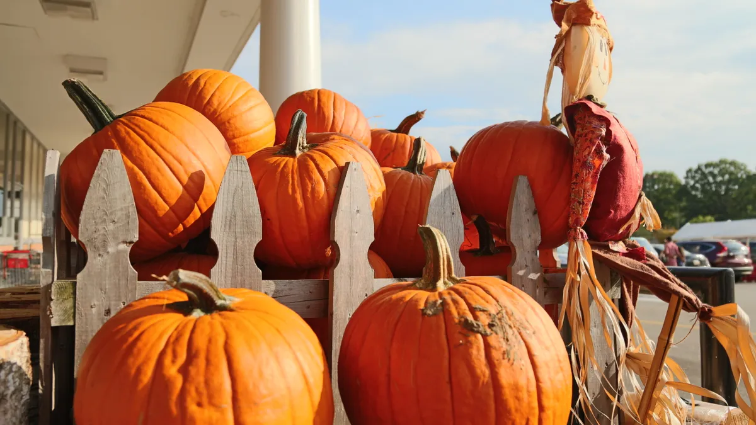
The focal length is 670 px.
How far away does the spot at pixel x=341, y=283 sit from the point where this was shot? Measure in m. Roughly is fine.
Answer: It's roughly 1.15 m from the lens.
Give me the depth of the patterned fabric sleeve @ x=586, y=165. Measure in m. Roughly is fine.
Answer: It's about 1.22 m away.
Is the pumpkin stem @ x=198, y=291 or the spot at pixel x=79, y=312 the nearer one?
Answer: The pumpkin stem @ x=198, y=291, by the look of it.
How far into the scene is the wooden crate @ x=239, y=267, counting from the camera? Measure in m. Roughly is fine.
Answer: It's about 1.10 m away.
What is the Euclidean distance between the gray weathered plank @ x=106, y=250 and the wooden crate @ x=239, y=267? Measure in m. Roughly is fine.
Answer: Approximately 0.21 m.
How far is the pumpkin stem @ x=198, y=291 located from the spot at pixel x=345, y=206? Measure in m. Roughly is fine.
Answer: Somewhere around 0.37 m.
Which is nearer to us in this shot, the gray weathered plank @ x=106, y=250 or the pumpkin @ x=203, y=361?
Answer: That would be the pumpkin.
